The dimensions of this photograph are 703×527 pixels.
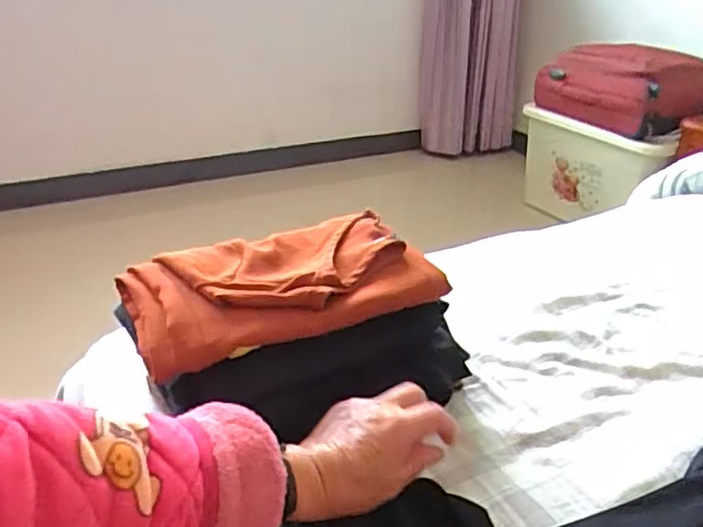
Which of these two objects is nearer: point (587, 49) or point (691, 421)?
point (691, 421)

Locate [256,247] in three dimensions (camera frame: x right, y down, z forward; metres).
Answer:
(-0.092, -0.015, 0.630)

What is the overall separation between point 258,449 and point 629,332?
1.818 feet

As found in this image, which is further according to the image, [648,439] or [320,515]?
[648,439]

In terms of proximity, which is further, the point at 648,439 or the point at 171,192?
the point at 171,192

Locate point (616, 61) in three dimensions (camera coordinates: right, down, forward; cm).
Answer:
(98.7, -75.0, 235.8)

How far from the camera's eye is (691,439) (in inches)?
23.52

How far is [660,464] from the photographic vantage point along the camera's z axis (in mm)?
564

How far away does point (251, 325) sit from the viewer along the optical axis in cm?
52.3

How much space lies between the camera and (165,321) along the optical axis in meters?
0.523

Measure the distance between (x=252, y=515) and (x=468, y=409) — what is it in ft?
1.021

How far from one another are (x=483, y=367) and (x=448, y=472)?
0.505 ft

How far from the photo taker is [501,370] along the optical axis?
0.676 m

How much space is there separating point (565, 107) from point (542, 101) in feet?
0.376

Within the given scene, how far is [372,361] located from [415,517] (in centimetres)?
14.5

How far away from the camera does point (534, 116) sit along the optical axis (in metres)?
2.570

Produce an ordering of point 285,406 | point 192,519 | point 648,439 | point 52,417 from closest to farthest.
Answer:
point 52,417, point 192,519, point 285,406, point 648,439

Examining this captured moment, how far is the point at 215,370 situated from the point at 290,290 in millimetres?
93

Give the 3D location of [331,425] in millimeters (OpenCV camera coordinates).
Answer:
(-14, 118, 471)

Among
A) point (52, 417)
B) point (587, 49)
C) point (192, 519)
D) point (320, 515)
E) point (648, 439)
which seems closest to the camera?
point (52, 417)

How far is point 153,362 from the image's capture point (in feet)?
1.675

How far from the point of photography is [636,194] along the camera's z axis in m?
1.373

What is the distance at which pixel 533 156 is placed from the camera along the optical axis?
2.650m
